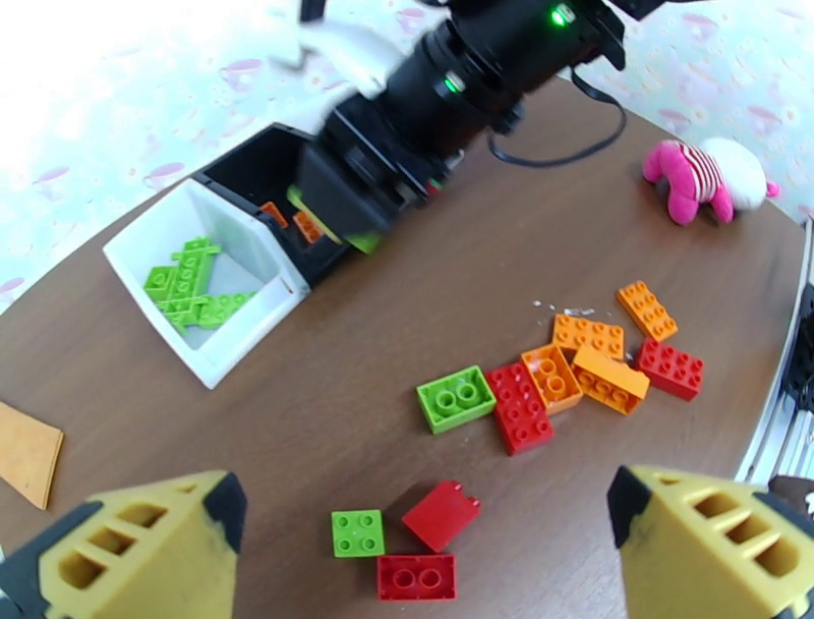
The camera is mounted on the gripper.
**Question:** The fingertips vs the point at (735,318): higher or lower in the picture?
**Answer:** lower

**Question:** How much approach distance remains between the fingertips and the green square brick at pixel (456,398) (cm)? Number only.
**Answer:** 17.6

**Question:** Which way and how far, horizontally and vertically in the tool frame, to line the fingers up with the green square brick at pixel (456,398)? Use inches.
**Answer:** right: 1.1, down: 4.7

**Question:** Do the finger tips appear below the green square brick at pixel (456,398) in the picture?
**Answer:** yes

